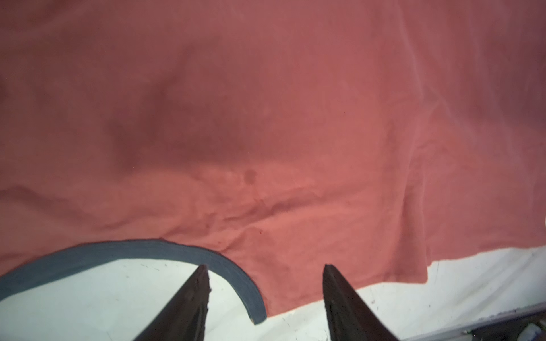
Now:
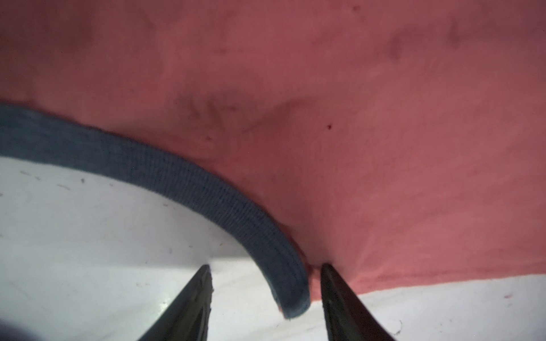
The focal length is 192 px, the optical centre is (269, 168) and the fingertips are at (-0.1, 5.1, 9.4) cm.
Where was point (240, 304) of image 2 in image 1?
[232, 329]
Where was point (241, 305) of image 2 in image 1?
[232, 330]
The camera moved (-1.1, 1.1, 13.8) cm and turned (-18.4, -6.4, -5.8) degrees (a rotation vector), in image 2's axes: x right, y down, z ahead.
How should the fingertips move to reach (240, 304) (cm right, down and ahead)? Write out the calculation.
Same point in image 1: (232, 329)
Lens distortion: small, but non-square pixels can throw off triangulation
Depth by eye ≈ 11.5 cm
Right of the camera ≈ -1.7 cm
Down from the camera ≈ 7.7 cm
From the fingertips = (right, down, depth) - fingertips = (-1.7, 7.7, 11.5) - (-0.1, 5.1, 9.4) = (-1.6, 2.6, 2.1) cm
Between the fingers? no
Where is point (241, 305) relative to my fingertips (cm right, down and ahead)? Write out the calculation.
Same point in image 1: (232, 330)
Lens distortion: small, but non-square pixels can throw off triangulation
Depth by eye ≈ 11.5 cm
Right of the camera ≈ -1.7 cm
Down from the camera ≈ 7.7 cm
From the fingertips = (right, down, depth) - fingertips = (-1.7, 7.7, 11.5) - (-0.1, 5.1, 9.4) = (-1.6, 2.6, 2.1) cm
Between the fingers? no
